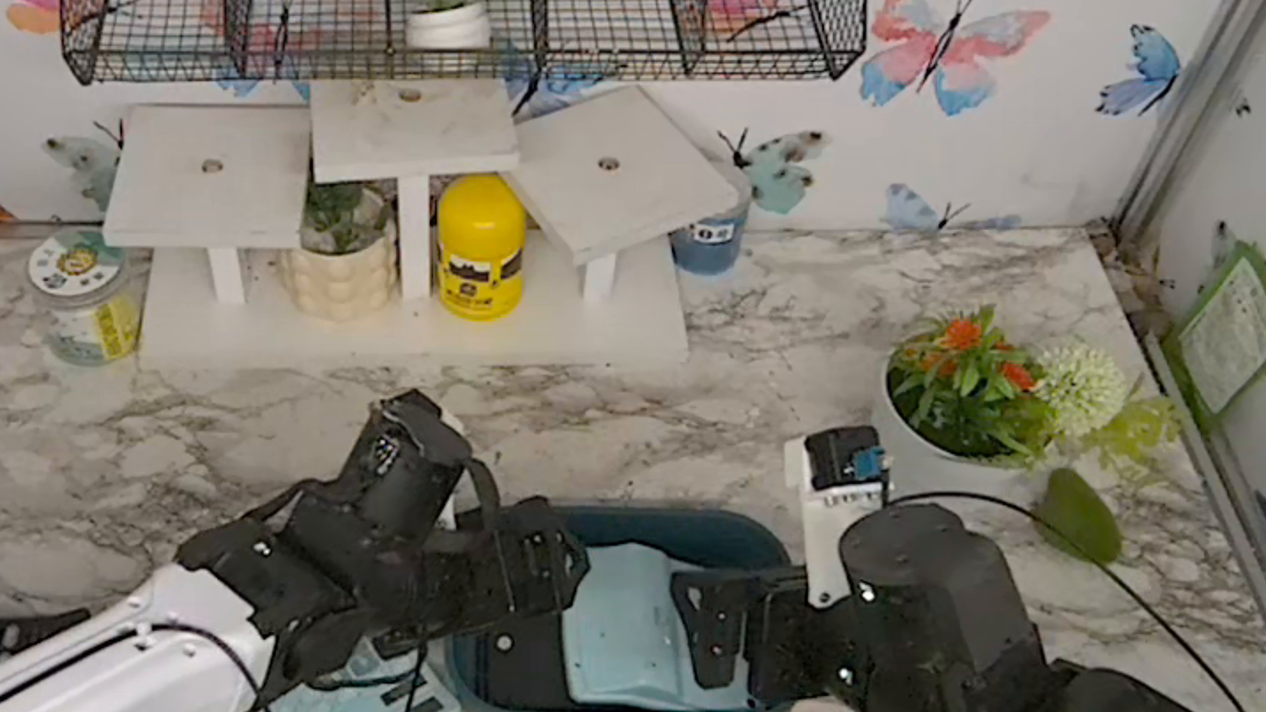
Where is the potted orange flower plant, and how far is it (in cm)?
(1060, 405), 91.9 cm
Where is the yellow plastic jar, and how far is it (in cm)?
(481, 216), 107.7 cm
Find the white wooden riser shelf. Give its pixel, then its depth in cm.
(234, 302), 115.4 cm
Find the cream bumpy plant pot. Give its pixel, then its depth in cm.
(347, 249), 112.4 cm
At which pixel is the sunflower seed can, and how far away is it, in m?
(89, 290), 1.077 m
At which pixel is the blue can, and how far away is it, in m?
(702, 248), 1.179 m
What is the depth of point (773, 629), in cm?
70.0
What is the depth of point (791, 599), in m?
0.70
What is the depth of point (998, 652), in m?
0.59
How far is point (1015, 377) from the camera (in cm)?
91.7
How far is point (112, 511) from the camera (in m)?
1.04
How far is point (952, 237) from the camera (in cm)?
123.6
